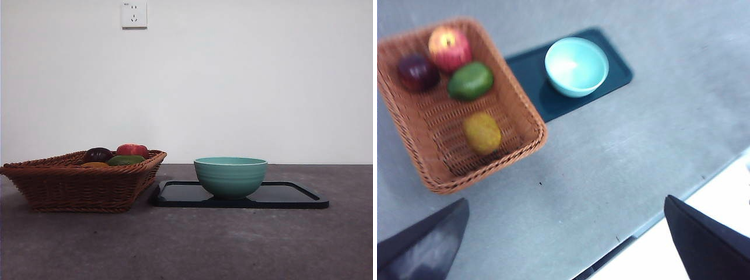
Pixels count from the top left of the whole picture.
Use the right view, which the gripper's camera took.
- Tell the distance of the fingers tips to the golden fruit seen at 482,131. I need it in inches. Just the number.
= 12.7
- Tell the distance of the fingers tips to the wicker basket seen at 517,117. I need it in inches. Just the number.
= 14.1
